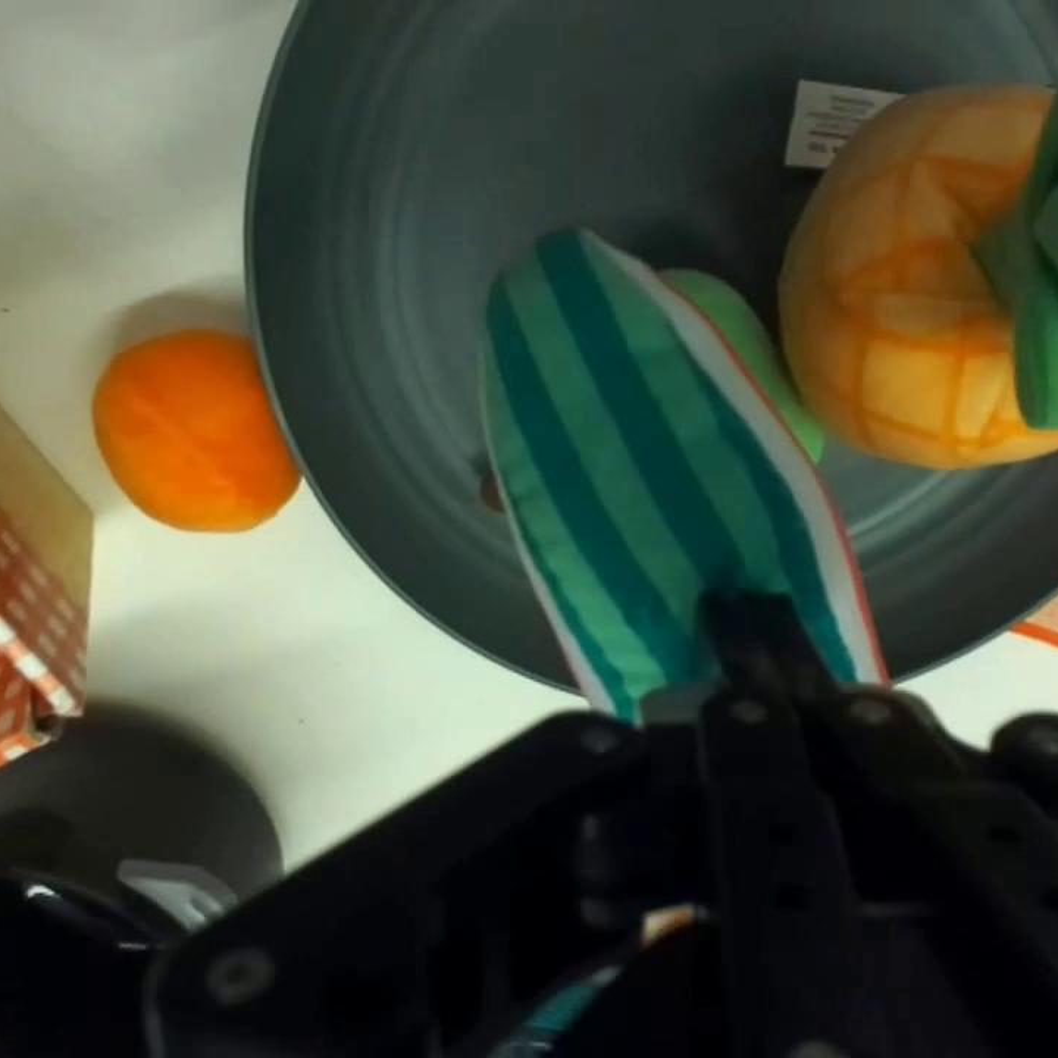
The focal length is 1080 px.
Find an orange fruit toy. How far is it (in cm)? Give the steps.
Pixel: (196, 431)
Endpoints: (153, 338), (225, 532)
Apparent size = sqrt((225 - 153)^2 + (532 - 338)^2) = 207 px
True size: about 5.4 cm
Depth = focal length * true size / apparent size = 1080 * 5.4 / 207 = 28.2 cm
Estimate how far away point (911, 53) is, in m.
0.27
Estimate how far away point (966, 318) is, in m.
0.21
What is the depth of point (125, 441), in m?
0.28
